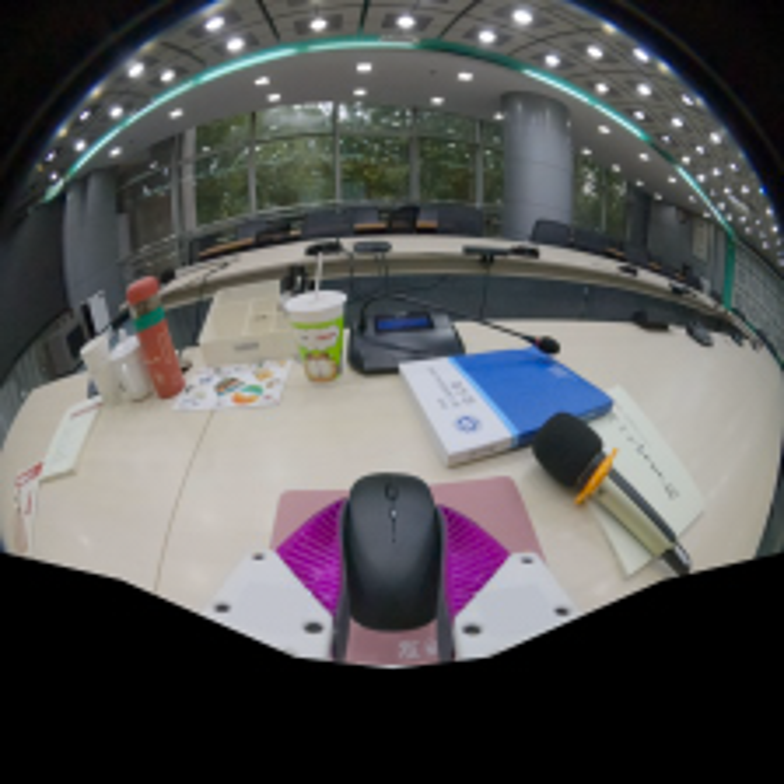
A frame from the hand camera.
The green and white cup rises 5.3in from the table.
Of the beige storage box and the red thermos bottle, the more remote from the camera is the beige storage box.
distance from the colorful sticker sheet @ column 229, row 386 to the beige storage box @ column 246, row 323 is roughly 5.7in
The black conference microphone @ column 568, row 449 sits 10.9in from the camera.
